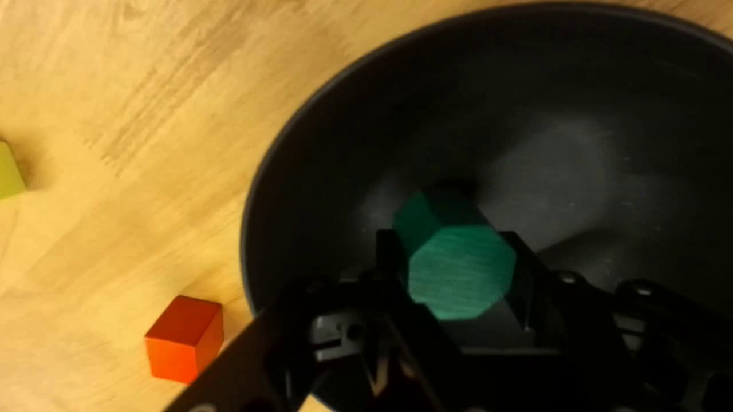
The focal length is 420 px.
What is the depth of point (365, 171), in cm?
17.7
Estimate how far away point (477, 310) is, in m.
0.15
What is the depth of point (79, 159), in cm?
20.7
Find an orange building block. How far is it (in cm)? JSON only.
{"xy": [184, 340], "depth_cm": 21.9}
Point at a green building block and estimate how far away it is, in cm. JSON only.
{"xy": [461, 271], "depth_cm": 13.9}
